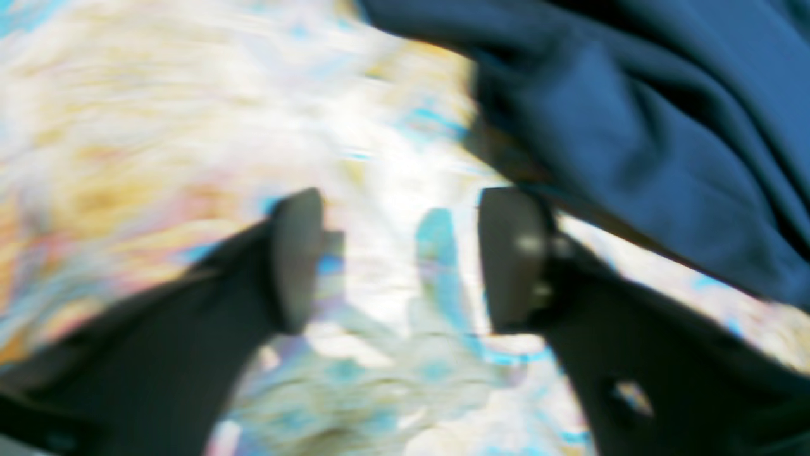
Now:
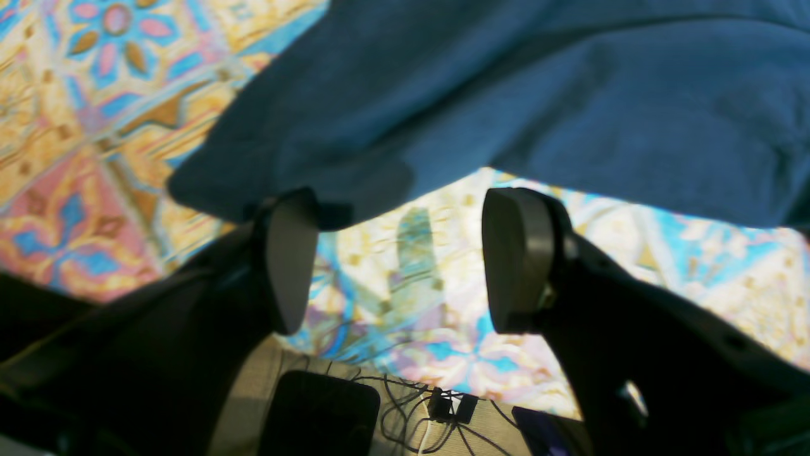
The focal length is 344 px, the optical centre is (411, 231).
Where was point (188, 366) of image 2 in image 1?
on the gripper
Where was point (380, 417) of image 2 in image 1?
out of view
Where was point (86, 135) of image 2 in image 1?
out of view
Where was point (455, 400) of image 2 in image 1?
out of view
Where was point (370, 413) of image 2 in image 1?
out of view
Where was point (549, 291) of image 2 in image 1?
on the gripper
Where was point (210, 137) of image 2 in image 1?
out of view
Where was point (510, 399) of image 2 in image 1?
out of view
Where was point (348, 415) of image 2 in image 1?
out of view
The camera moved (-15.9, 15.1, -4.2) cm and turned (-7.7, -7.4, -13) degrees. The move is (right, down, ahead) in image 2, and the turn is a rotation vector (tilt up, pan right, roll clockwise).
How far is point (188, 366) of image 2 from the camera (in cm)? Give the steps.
Match in image 1: it moves with the camera, so can't triangulate
Depth ≈ 6.7 cm
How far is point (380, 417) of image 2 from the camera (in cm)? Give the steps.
Match in image 1: out of view, so can't triangulate
Depth ≈ 101.2 cm
